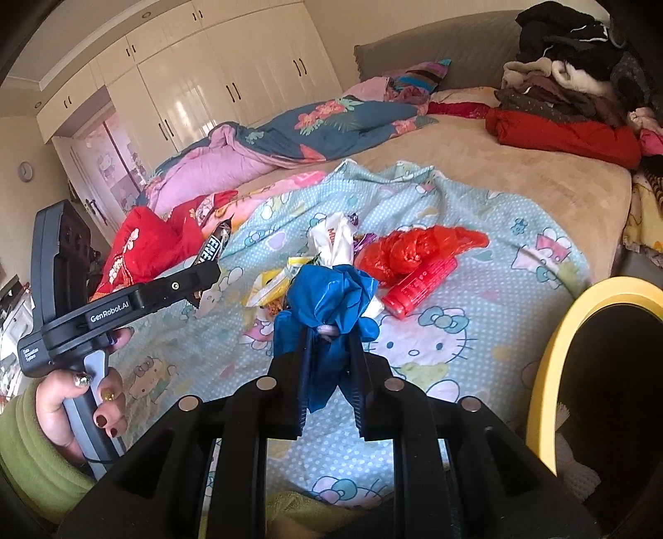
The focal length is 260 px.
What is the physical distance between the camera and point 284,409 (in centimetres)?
7.1

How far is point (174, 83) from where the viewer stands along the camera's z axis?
171.5 cm

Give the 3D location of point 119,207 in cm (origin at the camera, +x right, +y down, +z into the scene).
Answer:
(-298.4, -92.1, 258.7)

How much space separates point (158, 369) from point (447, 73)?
1.859 metres

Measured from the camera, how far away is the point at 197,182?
1.051 meters

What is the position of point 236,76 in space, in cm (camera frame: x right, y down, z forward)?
(-100.1, -210.0, 199.8)

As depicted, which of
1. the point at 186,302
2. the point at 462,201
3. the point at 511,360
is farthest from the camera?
the point at 186,302

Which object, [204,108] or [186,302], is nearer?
[186,302]

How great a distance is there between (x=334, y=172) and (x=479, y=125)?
2.188 ft

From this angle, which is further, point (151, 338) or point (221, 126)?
point (221, 126)

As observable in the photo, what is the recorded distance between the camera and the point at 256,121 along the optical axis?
237.2cm

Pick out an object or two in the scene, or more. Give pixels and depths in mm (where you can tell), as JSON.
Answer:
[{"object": "yellow-rimmed bin", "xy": [608, 373]}, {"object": "crumpled blue bag", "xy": [331, 298], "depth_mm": 119}]

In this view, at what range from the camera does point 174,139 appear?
2.057 m

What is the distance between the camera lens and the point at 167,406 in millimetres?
260

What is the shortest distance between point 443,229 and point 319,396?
196 mm

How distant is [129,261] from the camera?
0.531m

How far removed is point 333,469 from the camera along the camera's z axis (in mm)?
162

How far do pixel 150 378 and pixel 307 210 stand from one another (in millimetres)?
419
